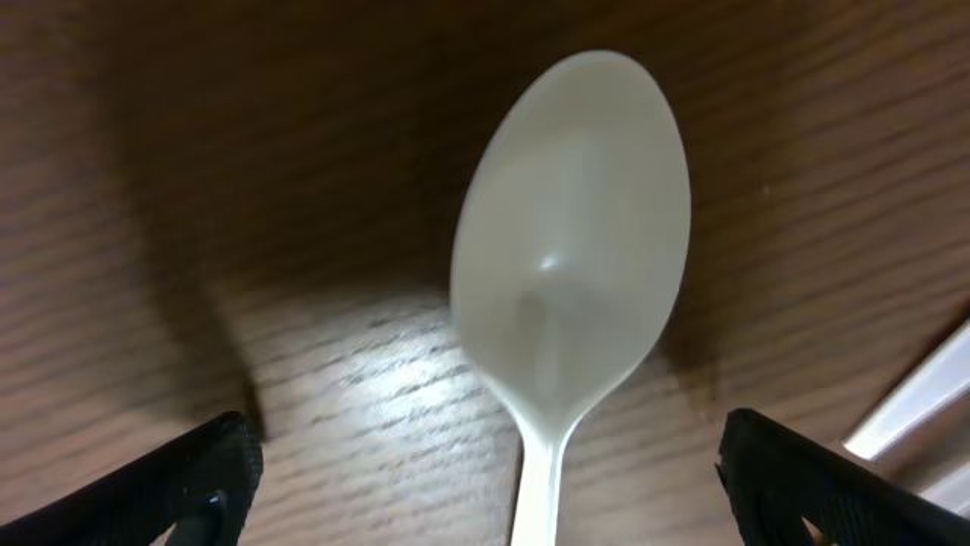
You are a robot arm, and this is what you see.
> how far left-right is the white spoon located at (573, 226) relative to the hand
1.6 centimetres right.
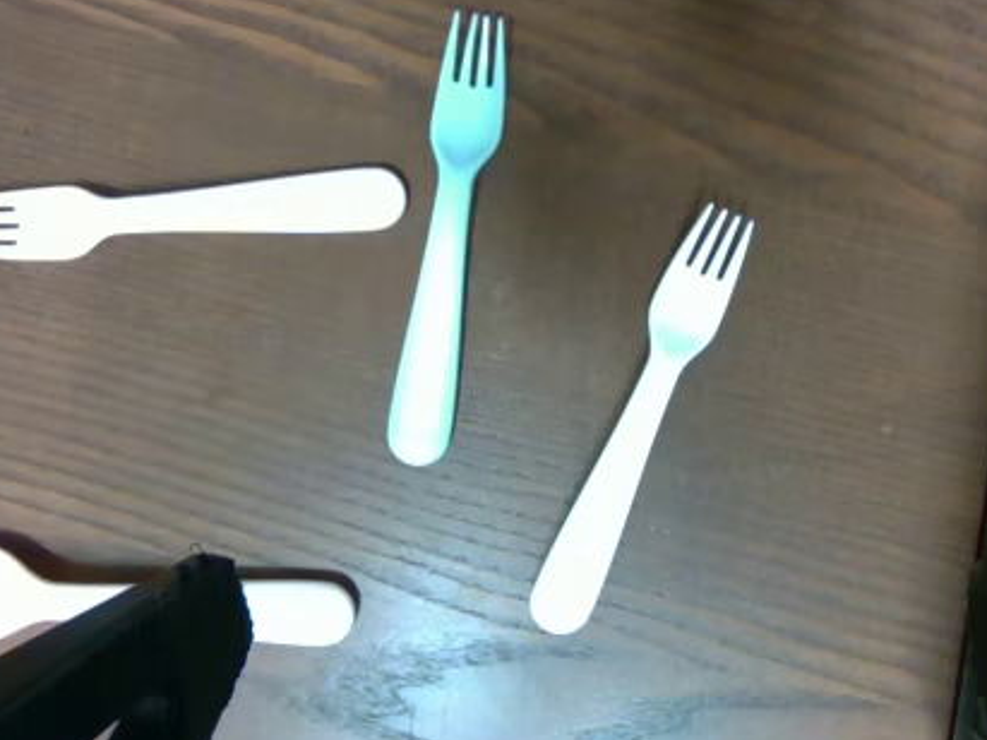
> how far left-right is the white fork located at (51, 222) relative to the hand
19.5 centimetres left.
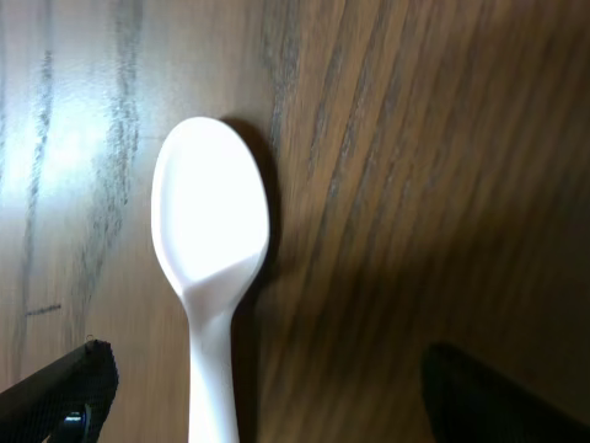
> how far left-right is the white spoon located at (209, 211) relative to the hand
1.4 centimetres left.
